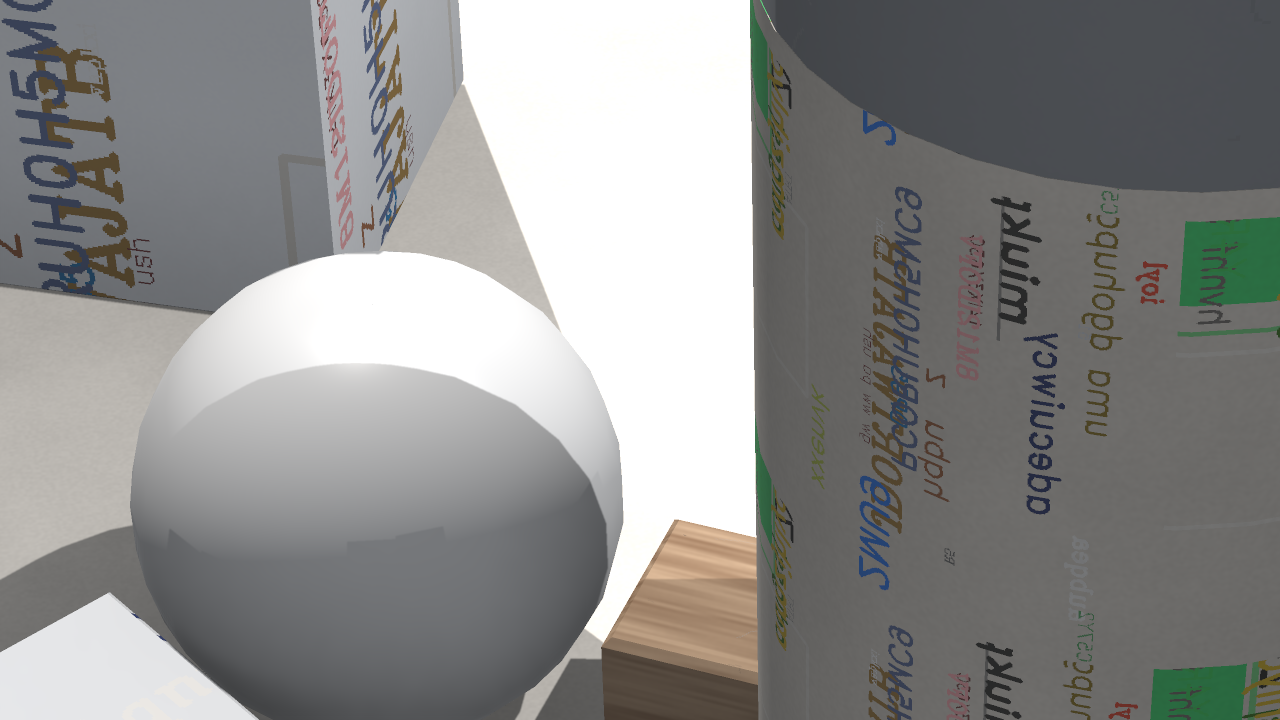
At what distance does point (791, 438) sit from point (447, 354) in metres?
0.088

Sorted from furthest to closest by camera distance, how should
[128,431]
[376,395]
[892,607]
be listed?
[128,431], [376,395], [892,607]

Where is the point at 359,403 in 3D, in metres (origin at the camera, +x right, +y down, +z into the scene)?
(-0.036, 0.006, 0.517)

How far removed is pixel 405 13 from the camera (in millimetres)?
643

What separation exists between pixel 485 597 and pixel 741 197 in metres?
0.151

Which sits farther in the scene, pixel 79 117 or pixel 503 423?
pixel 79 117

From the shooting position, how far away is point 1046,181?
1.295ft

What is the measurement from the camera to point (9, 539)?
59.4cm

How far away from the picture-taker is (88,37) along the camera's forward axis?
0.607 meters

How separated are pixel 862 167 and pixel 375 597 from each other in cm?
13.2

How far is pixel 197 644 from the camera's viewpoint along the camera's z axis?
0.533 meters

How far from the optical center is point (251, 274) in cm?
62.8

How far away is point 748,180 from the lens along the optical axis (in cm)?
66.0

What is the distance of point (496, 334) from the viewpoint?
52.9 cm

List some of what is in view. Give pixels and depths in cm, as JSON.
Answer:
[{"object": "ball", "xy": [377, 492], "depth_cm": 51.5}]

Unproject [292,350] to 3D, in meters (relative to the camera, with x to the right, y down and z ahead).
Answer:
(-0.045, -0.001, 0.523)

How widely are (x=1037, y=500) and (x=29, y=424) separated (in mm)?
237
